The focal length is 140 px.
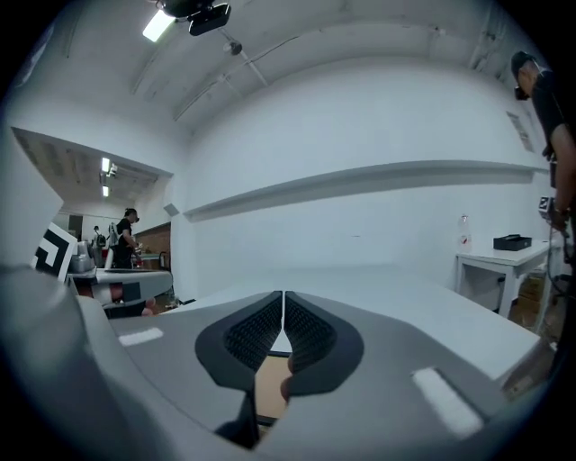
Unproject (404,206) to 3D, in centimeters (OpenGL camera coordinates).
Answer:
(87.1, 14.7, -81.4)

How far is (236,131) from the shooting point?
1368 millimetres

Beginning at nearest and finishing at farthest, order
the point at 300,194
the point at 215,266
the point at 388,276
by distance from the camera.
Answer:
the point at 388,276, the point at 300,194, the point at 215,266

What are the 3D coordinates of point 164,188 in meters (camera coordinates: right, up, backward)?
(-2.679, 0.827, -2.304)

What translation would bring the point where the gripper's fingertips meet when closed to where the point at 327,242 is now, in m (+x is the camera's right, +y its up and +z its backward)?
(0.323, -0.074, -0.931)

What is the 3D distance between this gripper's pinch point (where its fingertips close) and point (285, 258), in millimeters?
1083

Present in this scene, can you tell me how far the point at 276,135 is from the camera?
3.730ft

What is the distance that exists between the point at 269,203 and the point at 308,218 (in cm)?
40.1

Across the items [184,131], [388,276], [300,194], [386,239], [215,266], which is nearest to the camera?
[388,276]

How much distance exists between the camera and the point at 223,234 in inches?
58.48

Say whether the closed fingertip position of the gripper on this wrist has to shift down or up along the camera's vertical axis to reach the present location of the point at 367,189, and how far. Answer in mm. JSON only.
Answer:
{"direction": "up", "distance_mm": 337}

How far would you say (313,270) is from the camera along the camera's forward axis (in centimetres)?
94.7

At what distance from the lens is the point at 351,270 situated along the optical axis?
810 mm

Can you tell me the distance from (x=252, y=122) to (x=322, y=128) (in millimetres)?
823

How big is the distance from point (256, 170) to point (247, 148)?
1.078 ft

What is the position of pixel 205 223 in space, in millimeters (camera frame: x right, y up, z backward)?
(-1076, 36, -1638)

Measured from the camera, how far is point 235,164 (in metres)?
1.317

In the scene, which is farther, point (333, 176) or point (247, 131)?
point (247, 131)

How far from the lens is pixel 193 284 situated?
5.576 ft

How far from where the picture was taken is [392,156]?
0.755m

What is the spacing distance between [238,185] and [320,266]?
3.554 feet

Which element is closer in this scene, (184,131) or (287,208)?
(287,208)

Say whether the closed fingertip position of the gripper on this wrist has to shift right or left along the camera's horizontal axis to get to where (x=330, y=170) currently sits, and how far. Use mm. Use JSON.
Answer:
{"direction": "right", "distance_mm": 329}

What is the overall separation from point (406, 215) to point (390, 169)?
1.186ft

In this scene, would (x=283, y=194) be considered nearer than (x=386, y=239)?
No

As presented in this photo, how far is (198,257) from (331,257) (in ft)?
5.694

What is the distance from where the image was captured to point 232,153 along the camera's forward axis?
1352 millimetres
